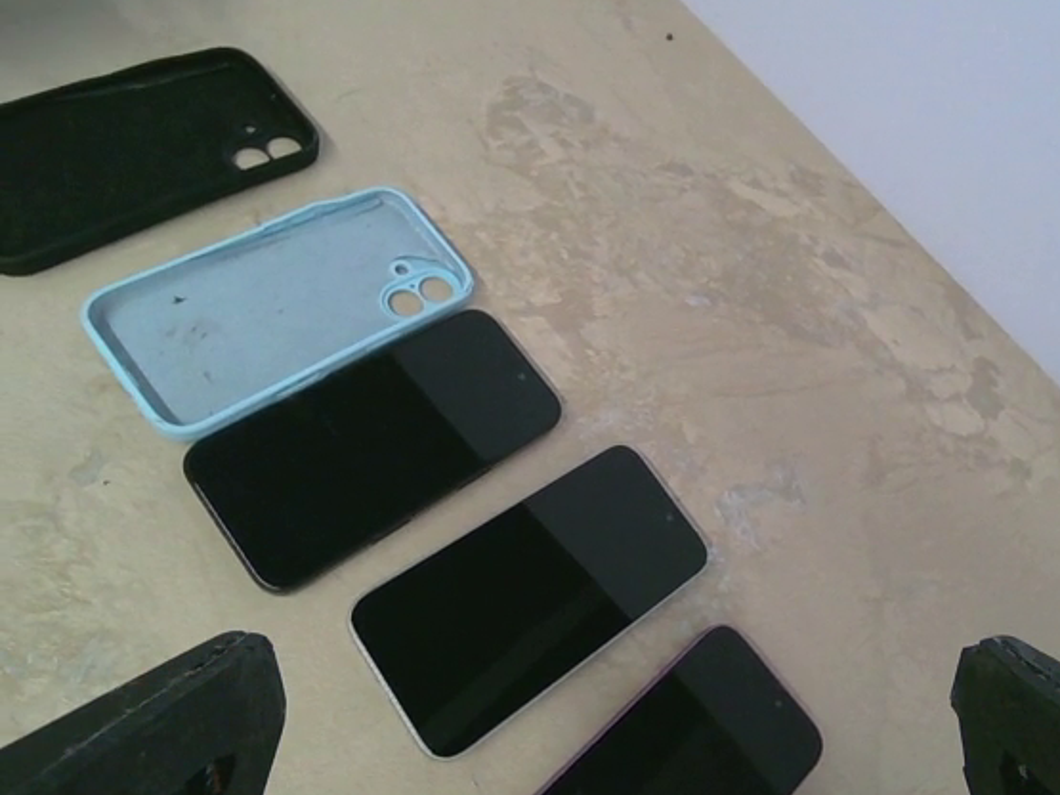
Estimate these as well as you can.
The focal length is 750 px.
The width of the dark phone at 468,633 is 68 millimeters.
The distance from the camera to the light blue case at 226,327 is 315 millimeters.
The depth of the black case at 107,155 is 331 millimeters.
